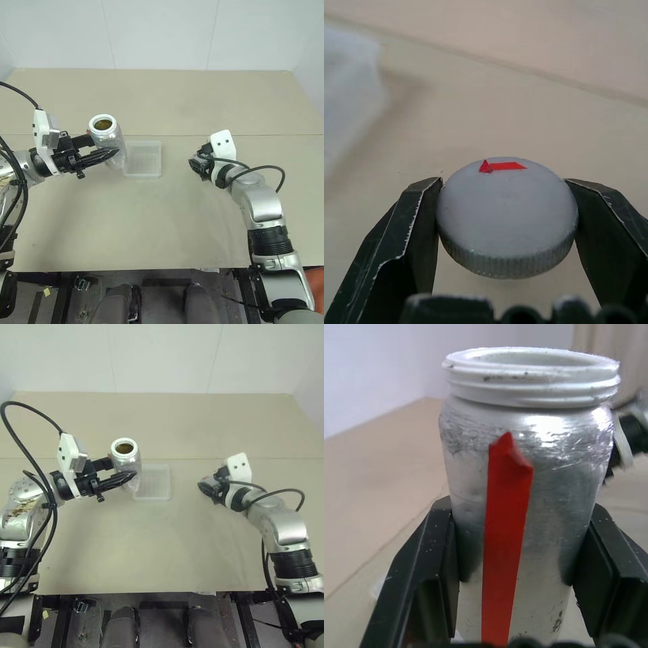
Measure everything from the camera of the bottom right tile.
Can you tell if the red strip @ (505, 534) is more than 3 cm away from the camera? yep
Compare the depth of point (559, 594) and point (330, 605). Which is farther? point (330, 605)
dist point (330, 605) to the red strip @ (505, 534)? ~25.4 cm
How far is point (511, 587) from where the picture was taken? ~7.0 cm
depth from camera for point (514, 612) ~7.8 cm
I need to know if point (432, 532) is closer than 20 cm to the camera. yep
